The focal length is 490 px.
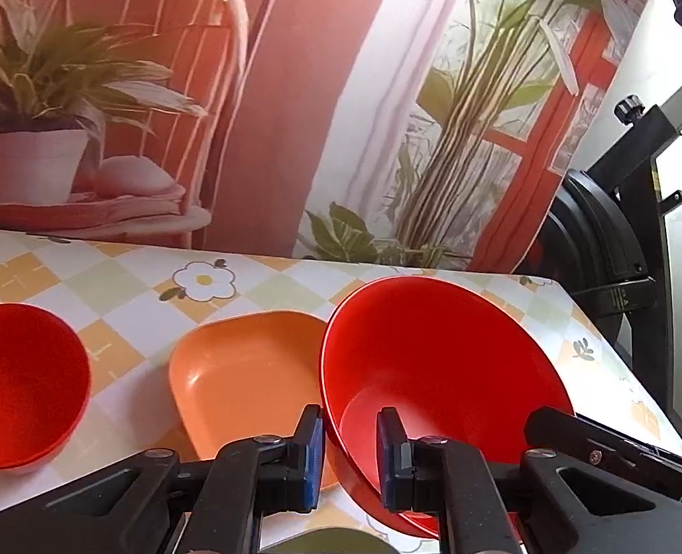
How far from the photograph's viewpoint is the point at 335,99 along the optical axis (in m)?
0.514

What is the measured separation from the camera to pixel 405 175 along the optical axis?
2.035 ft

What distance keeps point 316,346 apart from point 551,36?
475 millimetres

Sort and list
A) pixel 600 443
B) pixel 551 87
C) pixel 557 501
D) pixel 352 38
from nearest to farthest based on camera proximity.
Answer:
1. pixel 557 501
2. pixel 600 443
3. pixel 352 38
4. pixel 551 87

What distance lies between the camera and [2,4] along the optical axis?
11.64 inches

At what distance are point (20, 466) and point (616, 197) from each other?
0.871 metres

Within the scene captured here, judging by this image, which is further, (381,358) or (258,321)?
(258,321)

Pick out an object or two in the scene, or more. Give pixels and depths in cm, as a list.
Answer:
- smaller red bowl [3,382]: 27.6 cm
- large red bowl [444,356]: 21.3 cm
- black exercise bike [622,263]: 71.6 cm
- orange square plate [245,376]: 36.4 cm

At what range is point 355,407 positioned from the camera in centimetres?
19.1

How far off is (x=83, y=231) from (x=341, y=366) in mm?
429

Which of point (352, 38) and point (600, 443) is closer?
point (600, 443)

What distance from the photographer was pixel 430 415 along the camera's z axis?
20.5cm

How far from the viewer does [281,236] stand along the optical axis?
0.622 metres

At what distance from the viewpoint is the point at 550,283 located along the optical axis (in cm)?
62.9

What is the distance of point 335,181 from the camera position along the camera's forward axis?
0.593 metres

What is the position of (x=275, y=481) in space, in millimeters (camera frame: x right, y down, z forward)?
(-13, 41, 94)

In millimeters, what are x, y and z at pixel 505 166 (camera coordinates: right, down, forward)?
(228, -156, 652)

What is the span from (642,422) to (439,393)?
0.414 metres
